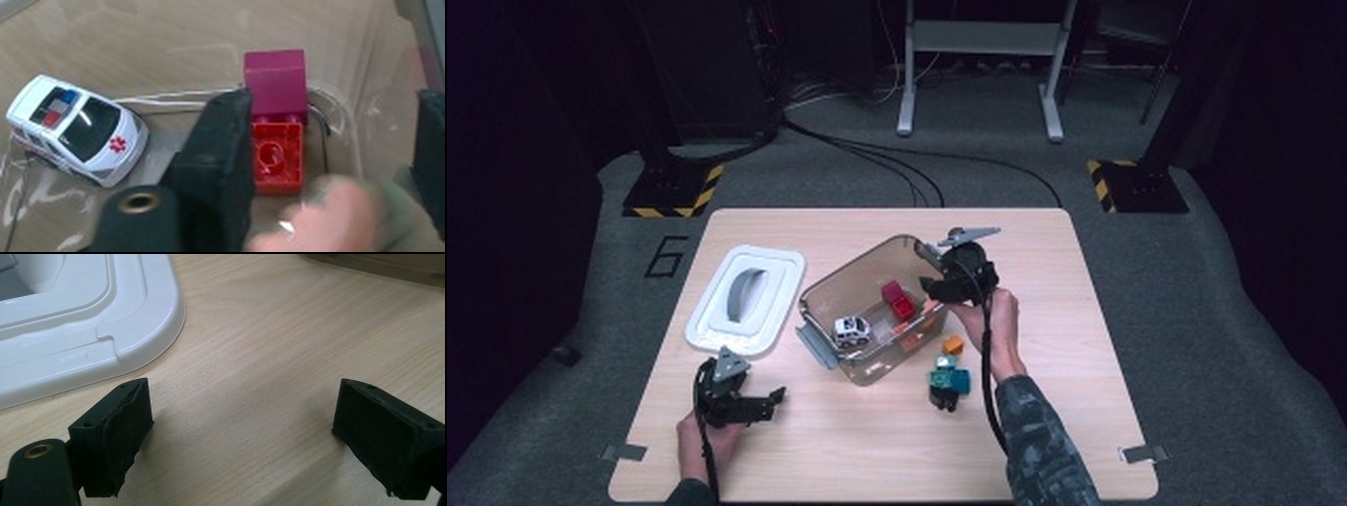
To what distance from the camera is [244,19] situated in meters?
0.230

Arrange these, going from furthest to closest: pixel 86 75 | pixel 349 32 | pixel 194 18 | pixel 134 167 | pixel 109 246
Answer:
pixel 86 75
pixel 134 167
pixel 194 18
pixel 349 32
pixel 109 246

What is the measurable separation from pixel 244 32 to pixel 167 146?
76mm

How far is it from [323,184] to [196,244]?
16.3 cm

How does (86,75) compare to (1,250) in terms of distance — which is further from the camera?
(86,75)

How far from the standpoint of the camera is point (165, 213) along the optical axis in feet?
0.229

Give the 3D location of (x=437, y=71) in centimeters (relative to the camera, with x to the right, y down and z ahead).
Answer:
(6.0, -1.5, 11.8)

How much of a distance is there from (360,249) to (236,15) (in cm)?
12.8

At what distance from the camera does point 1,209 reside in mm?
265

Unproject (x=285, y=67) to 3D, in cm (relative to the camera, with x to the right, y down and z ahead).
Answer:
(3.3, -3.0, 22.9)

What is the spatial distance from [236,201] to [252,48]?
17.8 cm

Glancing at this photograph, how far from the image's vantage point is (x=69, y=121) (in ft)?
0.765

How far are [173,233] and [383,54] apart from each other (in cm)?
14.3

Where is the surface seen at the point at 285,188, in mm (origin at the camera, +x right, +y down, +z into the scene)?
(31, 30, 220)

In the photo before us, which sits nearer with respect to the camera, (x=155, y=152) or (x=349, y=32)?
(x=349, y=32)

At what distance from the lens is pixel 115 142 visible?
241mm

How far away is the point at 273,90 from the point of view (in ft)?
0.763

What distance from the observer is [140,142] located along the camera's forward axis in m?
0.252

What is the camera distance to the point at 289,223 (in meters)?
0.222

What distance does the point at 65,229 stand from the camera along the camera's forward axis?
252 mm

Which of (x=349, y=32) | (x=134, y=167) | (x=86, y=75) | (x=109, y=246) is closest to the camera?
(x=109, y=246)

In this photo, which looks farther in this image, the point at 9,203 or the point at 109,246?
the point at 9,203

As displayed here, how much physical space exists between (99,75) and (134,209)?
0.230 meters
